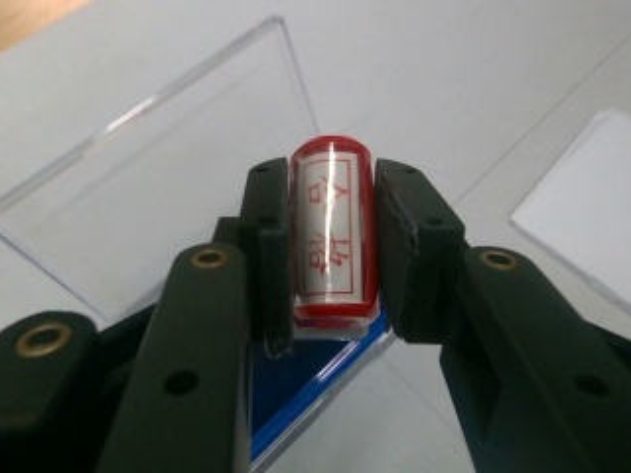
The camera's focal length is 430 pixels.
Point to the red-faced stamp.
(x=332, y=231)

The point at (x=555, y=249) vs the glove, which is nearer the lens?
not in this picture

